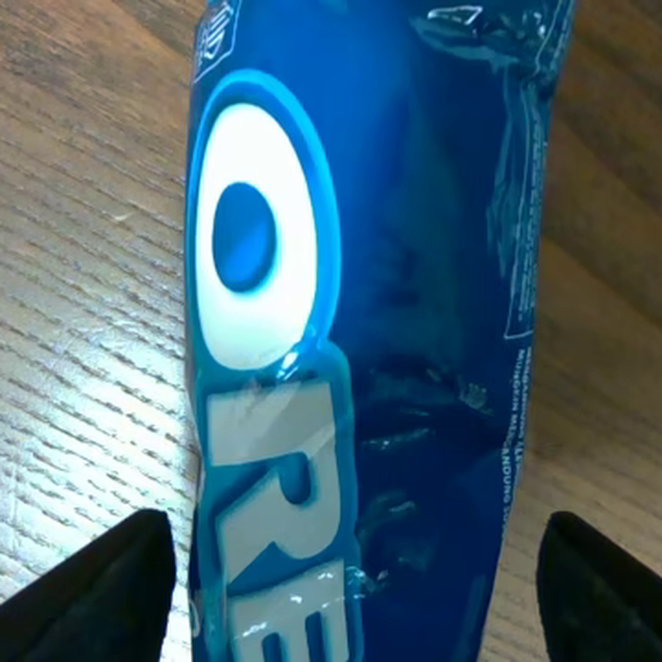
How far should the fingers shift up or down, in the wrist frame, to be in line with the blue Oreo packet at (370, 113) in cm? Tell me briefly.

Should be 6.5cm up.

How far from the camera would you say the blue Oreo packet is in cm? Tell me briefly.

Its depth is about 6.0cm.

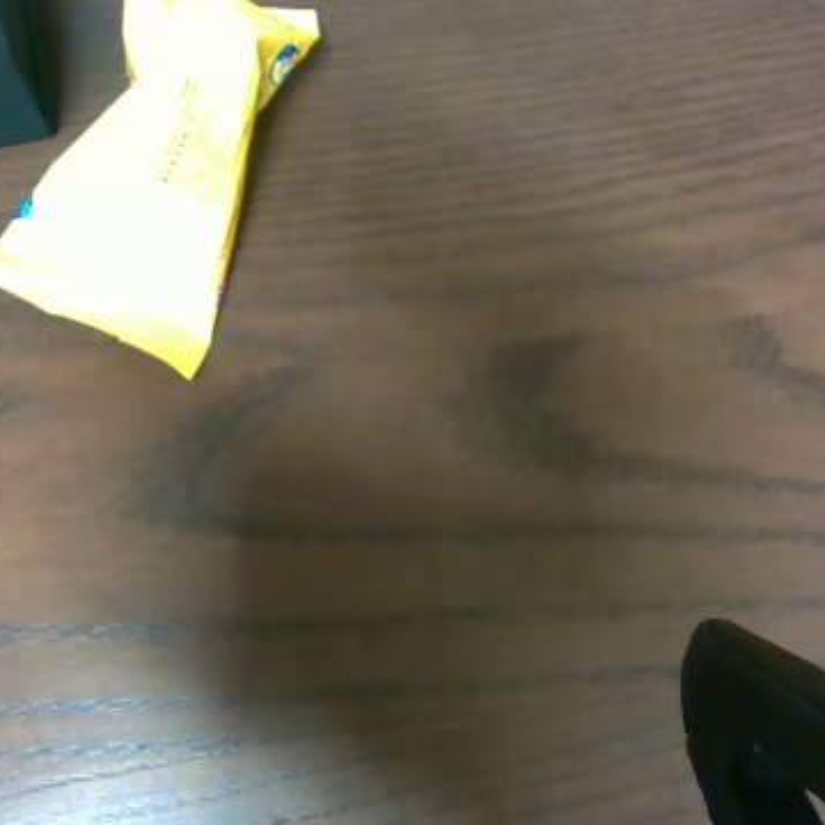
How far should the fingers shift up or down, in the wrist frame, to be in line with the yellow plastic sweet packet in cm? Tell me briefly.

Should be 2.6cm up.

How far from the camera would you say the yellow plastic sweet packet is in cm? Tell me briefly.

Its depth is about 20.4cm.

